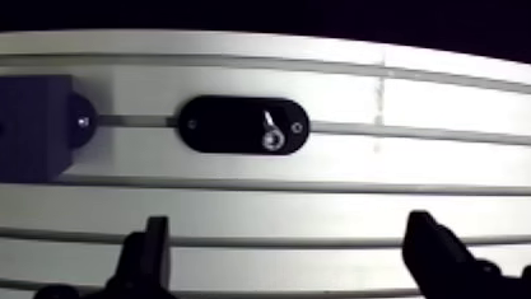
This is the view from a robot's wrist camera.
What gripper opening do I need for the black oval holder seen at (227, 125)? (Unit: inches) 1.7
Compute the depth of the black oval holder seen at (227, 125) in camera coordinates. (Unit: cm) 38.0
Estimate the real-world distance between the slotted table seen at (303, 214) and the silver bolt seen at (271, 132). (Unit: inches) 3.1
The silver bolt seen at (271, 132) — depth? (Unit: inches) 14.9
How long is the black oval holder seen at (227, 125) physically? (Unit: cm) 10.7
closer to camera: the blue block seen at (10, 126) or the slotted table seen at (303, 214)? blue block
